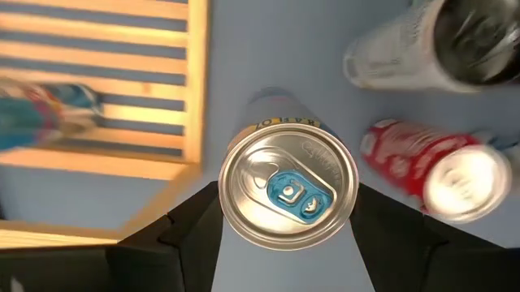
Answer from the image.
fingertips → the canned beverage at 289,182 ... 1.3 cm
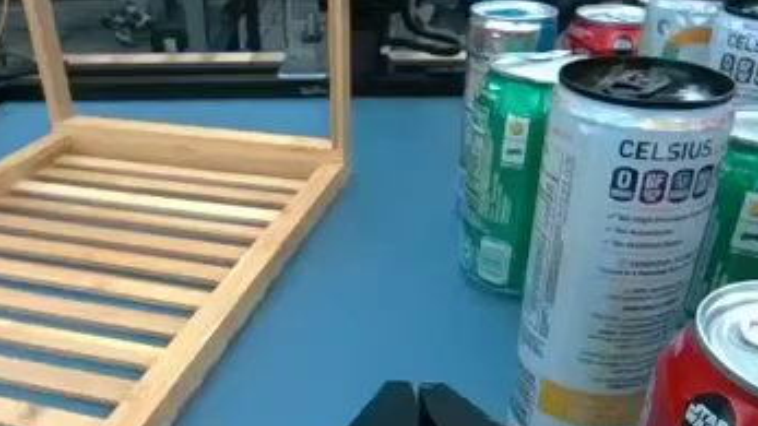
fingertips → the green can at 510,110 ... 27.3 cm
